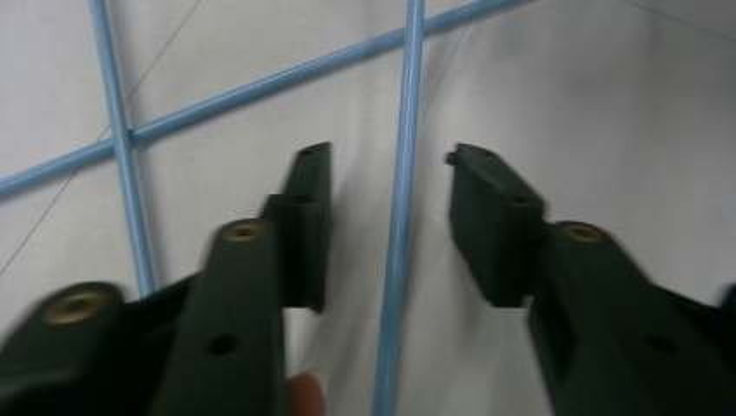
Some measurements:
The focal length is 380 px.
Query: Is it the spot at (578, 23) or the spot at (693, 248) that's closer to the camera? Format: JSON
Result: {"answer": "spot at (693, 248)"}
Query: Which sits closer to the camera, the spot at (551, 326) or the spot at (509, 136), in this frame? Format: JSON
Result: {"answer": "spot at (551, 326)"}
Query: The spot at (61, 210) — depth, in centimetres? Format: JSON
Result: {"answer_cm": 11.3}
Query: what is distance of the spot at (702, 205) to the camera
(in centimetres) Format: JSON
Result: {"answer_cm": 11.3}
Query: The spot at (46, 250) is how far from the spot at (578, 23), in centimetres? Format: JSON
Result: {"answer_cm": 18.8}
Query: How far off is the spot at (46, 250) from whoever took this picture, in centimetres? Format: JSON
Result: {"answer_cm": 11.0}
